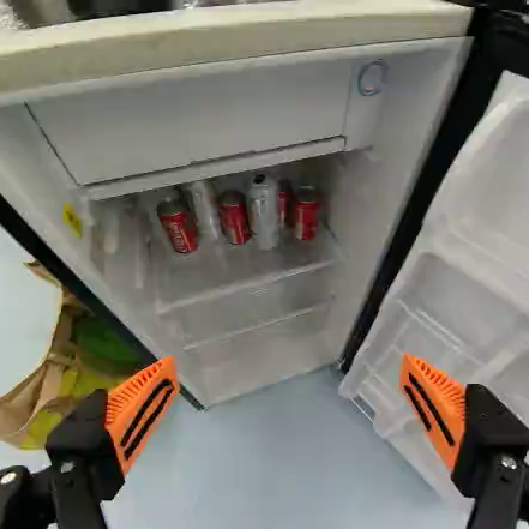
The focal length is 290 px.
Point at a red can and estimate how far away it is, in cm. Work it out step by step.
Pixel: (233, 212)
Endpoints: (228, 190), (238, 244)
Size in the image = √((238 − 228)² + (244 − 190)²) = 55 px
Physical size ≈ 10.9 cm
Distance from the camera = focal length × physical size / size in the image = 290 × 10.9 / 55 = 57.5 cm
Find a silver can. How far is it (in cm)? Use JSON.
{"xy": [262, 192], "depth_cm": 50.5}
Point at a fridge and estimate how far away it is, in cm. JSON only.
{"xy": [478, 144], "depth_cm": 26.3}
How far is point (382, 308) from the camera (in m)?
0.45
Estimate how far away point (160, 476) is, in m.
0.70
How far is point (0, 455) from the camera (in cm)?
71.0
